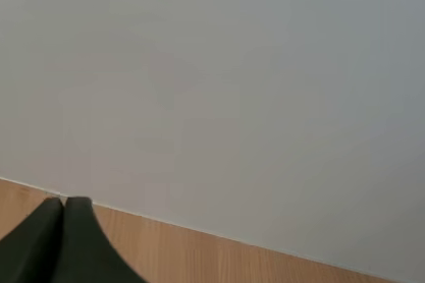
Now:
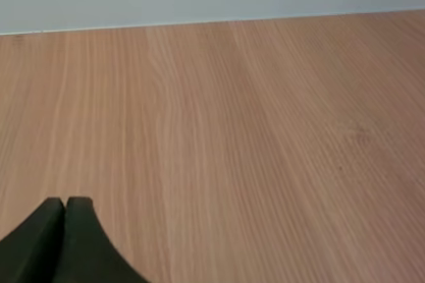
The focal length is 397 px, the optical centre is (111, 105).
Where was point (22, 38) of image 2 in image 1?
[28, 192]
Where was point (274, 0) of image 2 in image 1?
[263, 233]
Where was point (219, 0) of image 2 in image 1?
[215, 219]
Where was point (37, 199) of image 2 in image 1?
out of view
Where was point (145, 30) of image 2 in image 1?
[141, 220]
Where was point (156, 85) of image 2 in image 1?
out of view
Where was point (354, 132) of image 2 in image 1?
out of view
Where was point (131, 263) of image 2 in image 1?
out of view
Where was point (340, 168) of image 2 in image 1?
out of view
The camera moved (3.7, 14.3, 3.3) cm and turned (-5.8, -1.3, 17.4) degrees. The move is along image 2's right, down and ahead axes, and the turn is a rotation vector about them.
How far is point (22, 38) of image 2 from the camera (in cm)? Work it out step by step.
Match in image 1: (28, 192)
Lens distortion: small
Corrected for the turn = (28, 192) rotated by (5.8, 1.3, -17.4) degrees = (62, 170)
Disparity in y = 170 - 38 = 132 px
Pixels from centre = 170 - 105 = 65 px
Depth = (focal length * move down - pixels from centre * move ahead) / disparity = (397 * 14.3 - 65 * 3.3) / 132 = (5677.1 - 214.5) / 132 = 5462.6 / 132 = 41.4 cm
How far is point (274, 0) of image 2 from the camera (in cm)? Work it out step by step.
Match in image 1: (263, 233)
Lens distortion: small
Corrected for the turn = (263, 233) rotated by (5.8, 1.3, -17.4) degrees = (295, 140)
Disparity in y = 140 - 0 = 140 px
Pixels from centre = 140 - 105 = 35 px
Depth = (focal length * move down - pixels from centre * move ahead) / disparity = (397 * 14.3 - 35 * 3.3) / 140 = (5677.1 - 115.5) / 140 = 5561.6 / 140 = 39.7 cm
